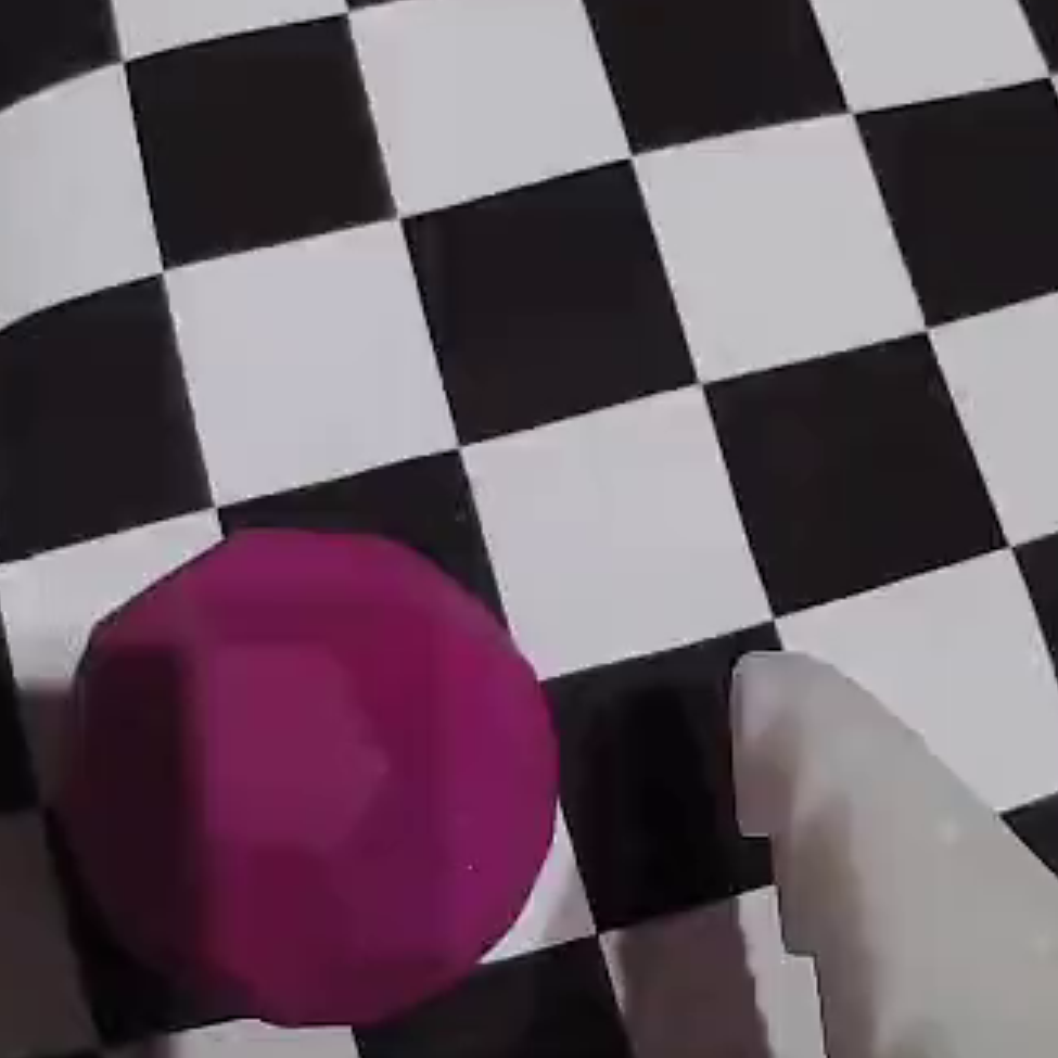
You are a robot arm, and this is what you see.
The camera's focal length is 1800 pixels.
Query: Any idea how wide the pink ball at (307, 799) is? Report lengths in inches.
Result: About 1.2 in.
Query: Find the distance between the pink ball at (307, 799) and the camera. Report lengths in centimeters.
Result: Depth: 10.3 cm.
